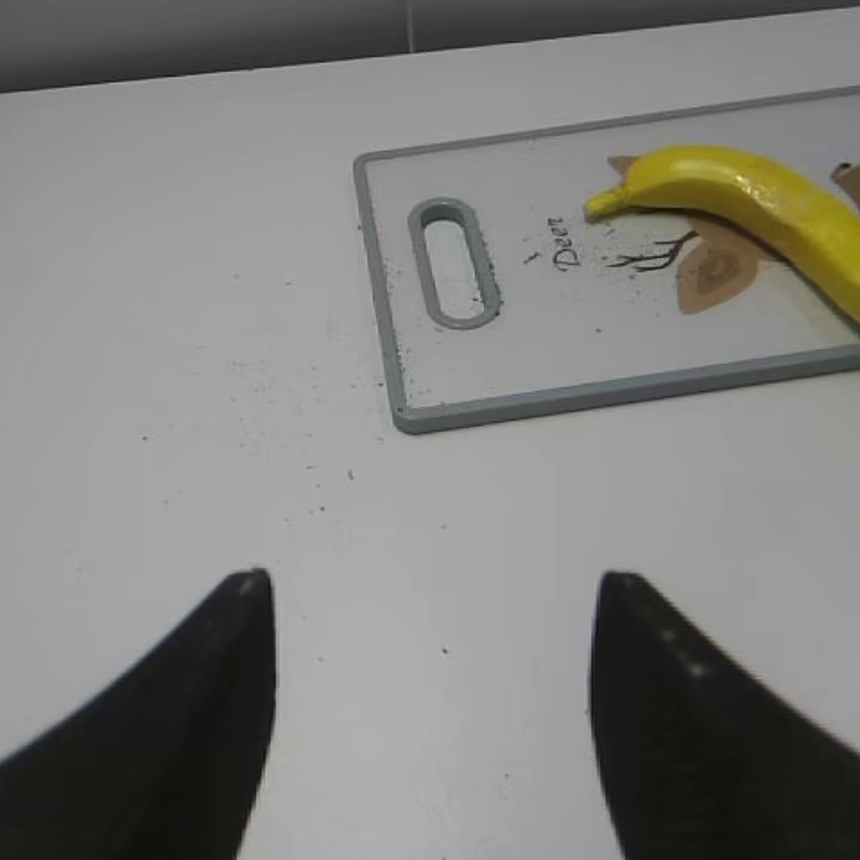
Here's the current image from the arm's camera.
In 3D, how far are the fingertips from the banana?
About 41.6 cm.
